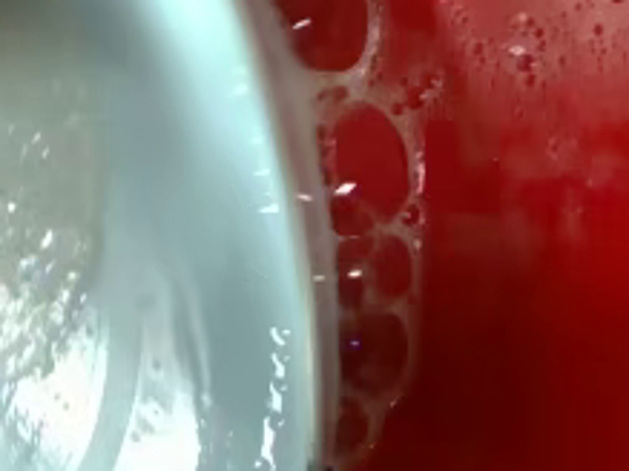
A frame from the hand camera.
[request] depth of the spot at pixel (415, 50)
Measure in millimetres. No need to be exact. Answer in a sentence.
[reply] The range from the camera to the spot at pixel (415, 50) is 100 millimeters.
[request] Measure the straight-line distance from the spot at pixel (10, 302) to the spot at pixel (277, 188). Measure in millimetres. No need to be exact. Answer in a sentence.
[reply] The segment joining the spot at pixel (10, 302) and the spot at pixel (277, 188) has a length of 40 millimeters.
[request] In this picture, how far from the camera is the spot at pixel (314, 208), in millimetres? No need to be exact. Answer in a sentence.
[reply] The camera's distance to the spot at pixel (314, 208) comes out to 101 millimeters.
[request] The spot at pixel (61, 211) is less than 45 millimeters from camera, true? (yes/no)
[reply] no
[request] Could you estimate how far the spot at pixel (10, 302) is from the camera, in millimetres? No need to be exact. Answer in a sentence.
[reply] The distance between the lens and the spot at pixel (10, 302) is 115 millimeters.
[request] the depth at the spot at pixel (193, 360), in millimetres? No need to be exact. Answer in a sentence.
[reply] The range from the camera to the spot at pixel (193, 360) is 104 millimeters.
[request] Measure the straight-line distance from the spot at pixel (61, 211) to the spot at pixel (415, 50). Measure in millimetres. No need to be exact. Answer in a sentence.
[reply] Taking depth into account, the spot at pixel (61, 211) and the spot at pixel (415, 50) are 45 millimeters apart.
